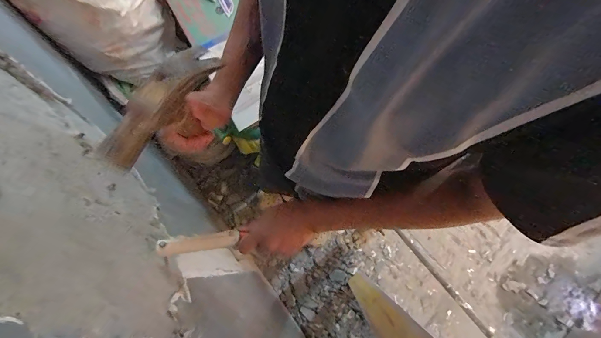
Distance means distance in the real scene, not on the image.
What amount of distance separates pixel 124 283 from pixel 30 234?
11.1 cm

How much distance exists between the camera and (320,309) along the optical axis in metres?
1.146

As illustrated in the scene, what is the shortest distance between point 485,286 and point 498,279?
69mm

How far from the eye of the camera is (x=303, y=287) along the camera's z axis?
47.42 inches

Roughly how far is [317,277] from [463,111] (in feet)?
3.833

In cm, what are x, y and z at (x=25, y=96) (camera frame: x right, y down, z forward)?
(-46.8, -12.4, 46.3)

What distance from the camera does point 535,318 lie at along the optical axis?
115.3cm

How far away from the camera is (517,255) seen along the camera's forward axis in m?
1.244

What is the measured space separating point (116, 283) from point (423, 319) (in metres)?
1.264

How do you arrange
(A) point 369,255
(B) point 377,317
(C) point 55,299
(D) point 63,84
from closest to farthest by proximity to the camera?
(C) point 55,299
(B) point 377,317
(D) point 63,84
(A) point 369,255

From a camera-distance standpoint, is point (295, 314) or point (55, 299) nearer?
point (55, 299)

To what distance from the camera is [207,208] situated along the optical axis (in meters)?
1.259

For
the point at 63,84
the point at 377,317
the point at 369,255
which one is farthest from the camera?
the point at 369,255

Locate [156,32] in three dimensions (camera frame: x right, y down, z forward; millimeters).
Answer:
(-433, -413, 818)

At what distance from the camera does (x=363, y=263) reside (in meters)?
1.249

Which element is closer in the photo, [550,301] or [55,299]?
[55,299]

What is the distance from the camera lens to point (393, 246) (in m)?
1.283

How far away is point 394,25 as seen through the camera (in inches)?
6.73

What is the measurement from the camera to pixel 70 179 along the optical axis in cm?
40.7

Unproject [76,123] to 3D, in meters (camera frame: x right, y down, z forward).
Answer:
(-0.448, -0.092, 0.542)

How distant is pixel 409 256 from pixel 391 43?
4.132 feet

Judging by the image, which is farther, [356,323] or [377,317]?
[356,323]

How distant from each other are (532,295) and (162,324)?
1.516 metres
